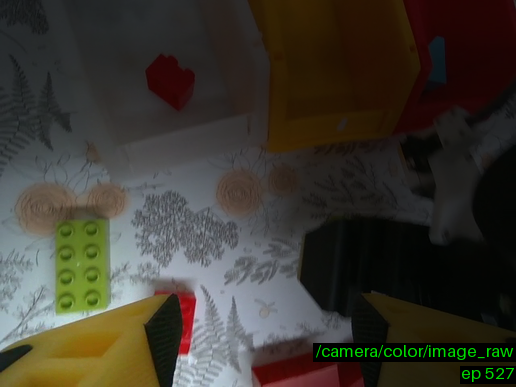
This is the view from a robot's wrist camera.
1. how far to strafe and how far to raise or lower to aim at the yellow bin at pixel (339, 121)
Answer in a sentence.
Before approaching the yellow bin at pixel (339, 121), the arm must first move 6.2 cm right and 1.3 cm up.
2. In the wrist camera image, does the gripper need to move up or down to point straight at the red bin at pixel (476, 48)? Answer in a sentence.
Going by the hand-eye camera, the hand must shift toward the red bin at pixel (476, 48) up.
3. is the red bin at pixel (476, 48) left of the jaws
No.
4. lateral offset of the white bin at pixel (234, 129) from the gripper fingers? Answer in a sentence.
The lateral move that lines the hand up with the white bin at pixel (234, 129) is 2.2 cm left.
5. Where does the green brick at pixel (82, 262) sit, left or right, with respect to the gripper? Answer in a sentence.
To reach the green brick at pixel (82, 262), the hand has to go left.
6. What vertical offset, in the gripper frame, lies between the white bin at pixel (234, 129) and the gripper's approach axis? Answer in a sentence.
Viewed through the wrist-mounted camera, the white bin at pixel (234, 129) is displaced vertically from the gripper's boresight by 1.3 cm up.
